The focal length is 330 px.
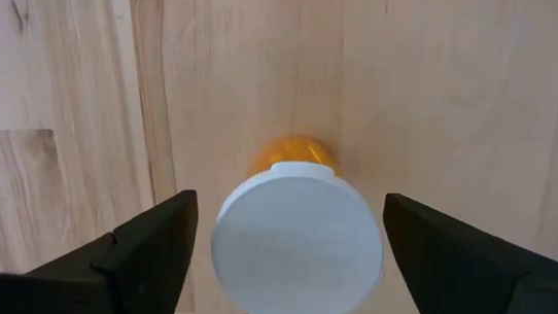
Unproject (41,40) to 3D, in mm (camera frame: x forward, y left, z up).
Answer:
(139, 103, 51)

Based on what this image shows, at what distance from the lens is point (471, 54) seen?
138 millimetres

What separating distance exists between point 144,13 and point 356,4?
88 mm

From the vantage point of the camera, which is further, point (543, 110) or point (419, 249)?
point (543, 110)

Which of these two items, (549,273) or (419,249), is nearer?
(549,273)

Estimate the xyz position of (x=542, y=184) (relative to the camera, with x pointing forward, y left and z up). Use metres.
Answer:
(0.151, -0.116, -0.012)

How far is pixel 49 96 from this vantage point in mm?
145

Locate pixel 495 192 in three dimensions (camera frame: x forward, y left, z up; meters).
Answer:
(0.152, -0.097, -0.016)

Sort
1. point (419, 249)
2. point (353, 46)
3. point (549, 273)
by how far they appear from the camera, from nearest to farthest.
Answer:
1. point (549, 273)
2. point (419, 249)
3. point (353, 46)

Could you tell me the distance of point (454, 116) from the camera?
144 mm

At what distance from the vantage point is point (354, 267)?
0.296 feet

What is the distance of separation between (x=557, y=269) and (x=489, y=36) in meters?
0.11

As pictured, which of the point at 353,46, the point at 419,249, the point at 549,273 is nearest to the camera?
the point at 549,273

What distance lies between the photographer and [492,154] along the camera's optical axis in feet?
0.49

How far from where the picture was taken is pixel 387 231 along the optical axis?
10.7 cm

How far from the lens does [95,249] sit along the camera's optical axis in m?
0.07

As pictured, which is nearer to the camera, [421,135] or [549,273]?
[549,273]

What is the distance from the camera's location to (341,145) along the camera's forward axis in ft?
0.48

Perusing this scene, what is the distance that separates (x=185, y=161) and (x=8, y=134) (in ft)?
0.28

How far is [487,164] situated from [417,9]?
0.241 ft

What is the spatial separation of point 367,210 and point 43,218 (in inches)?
6.21

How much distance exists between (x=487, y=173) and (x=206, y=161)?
0.12 metres

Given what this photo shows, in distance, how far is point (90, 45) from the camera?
0.457ft
